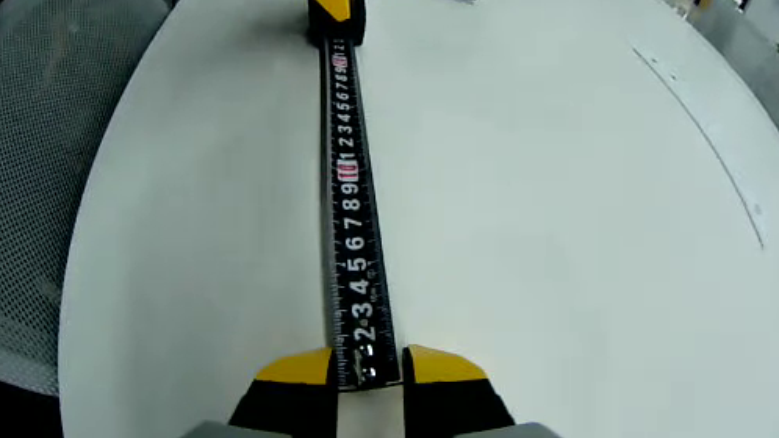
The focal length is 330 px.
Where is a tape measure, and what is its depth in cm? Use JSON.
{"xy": [366, 354], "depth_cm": 11.4}
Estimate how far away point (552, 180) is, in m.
0.183
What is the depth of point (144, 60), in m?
0.251
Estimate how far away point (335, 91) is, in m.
0.198
